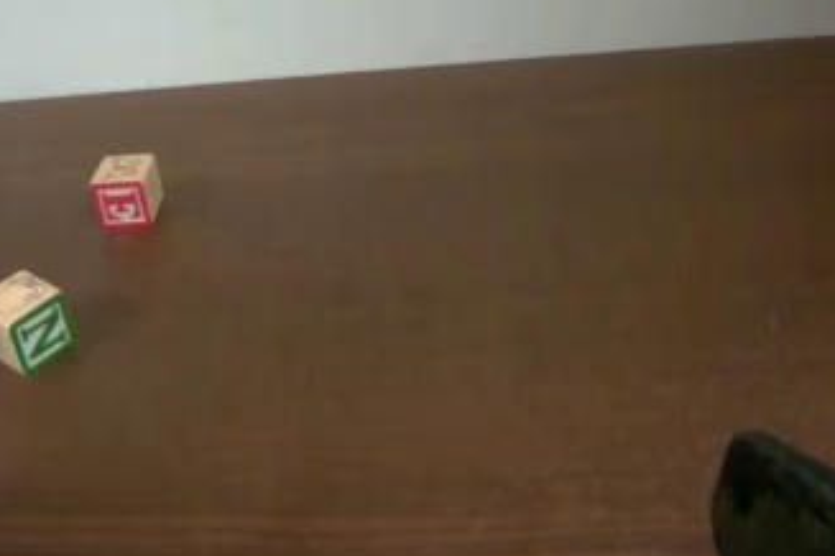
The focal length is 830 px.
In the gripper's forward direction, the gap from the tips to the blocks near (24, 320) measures 23 cm.
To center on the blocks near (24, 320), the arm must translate left.
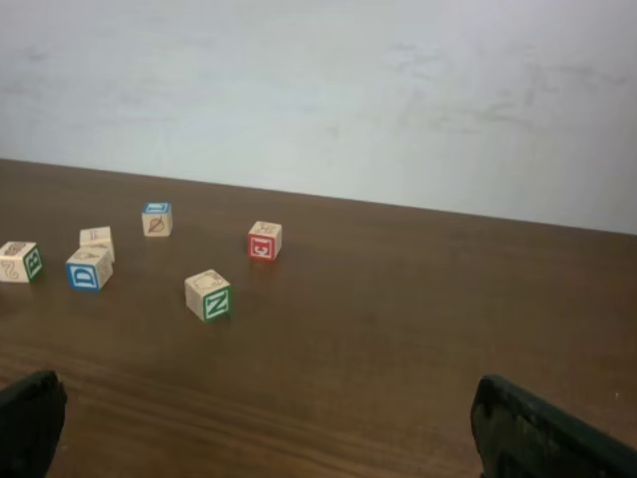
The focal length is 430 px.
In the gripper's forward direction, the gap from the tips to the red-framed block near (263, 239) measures 35 cm.
